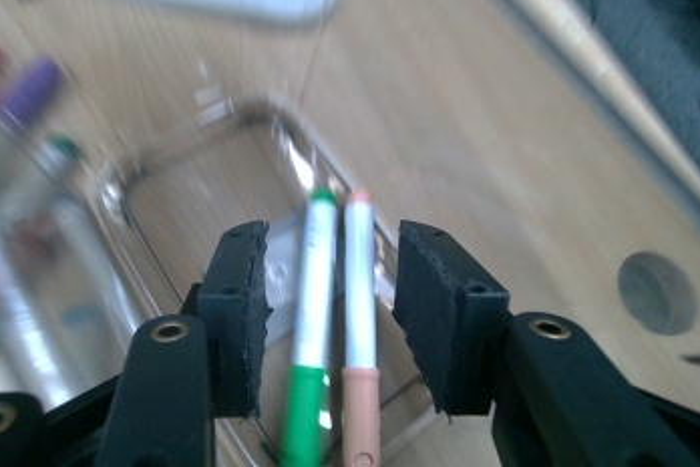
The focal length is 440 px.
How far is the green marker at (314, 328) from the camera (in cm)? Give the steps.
True size ~ 1.6 cm
Endpoints: (294, 327), (329, 329)
Apparent size = sqrt((329 - 294)**2 + (329 - 327)**2) = 35 px
Depth = focal length * true size / apparent size = 440 * 1.6 / 35 = 20.1 cm
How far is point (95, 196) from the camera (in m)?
0.226
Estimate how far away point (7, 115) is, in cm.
23.2
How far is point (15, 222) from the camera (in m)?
0.216
